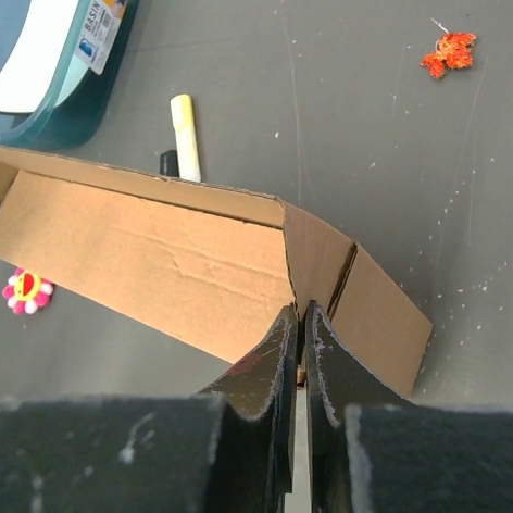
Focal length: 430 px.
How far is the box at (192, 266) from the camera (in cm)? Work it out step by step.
True size: about 7.1 cm
Opposite edges: (179, 339), (208, 186)
Size in pixels = sqrt((208 - 179)^2 + (339 - 186)^2) = 156 px
Distance from the camera = focal length * true size / size in pixels = 430 * 7.1 / 156 = 19.6 cm
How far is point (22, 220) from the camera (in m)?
0.268
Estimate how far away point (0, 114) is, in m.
0.596
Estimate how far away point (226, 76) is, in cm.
48.1
